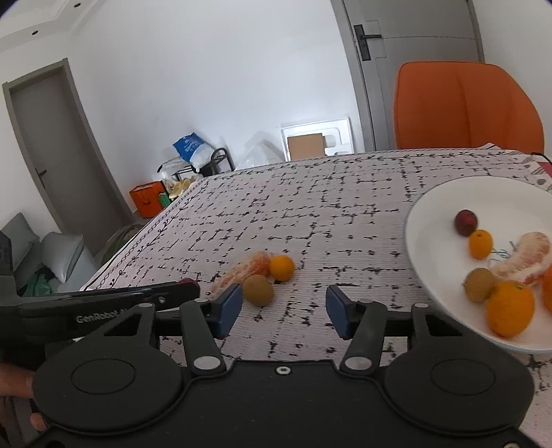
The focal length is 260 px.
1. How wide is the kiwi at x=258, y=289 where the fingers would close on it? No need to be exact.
about 1 inch
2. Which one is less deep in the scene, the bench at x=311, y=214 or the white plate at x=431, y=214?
the white plate
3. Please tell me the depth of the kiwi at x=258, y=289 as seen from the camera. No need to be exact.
about 8 inches
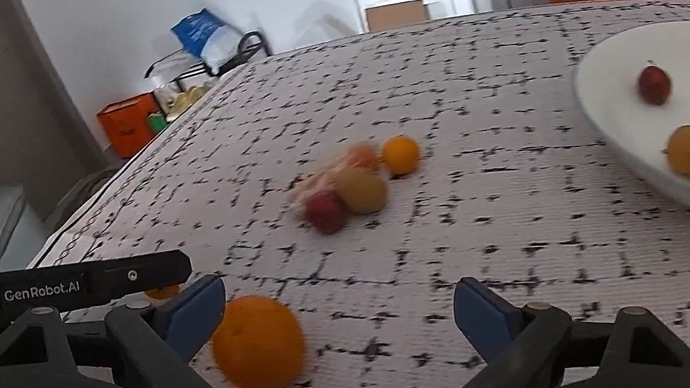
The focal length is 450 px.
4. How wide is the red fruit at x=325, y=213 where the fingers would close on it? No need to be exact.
about 1 inch
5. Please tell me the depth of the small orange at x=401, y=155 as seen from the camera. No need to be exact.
about 10 inches
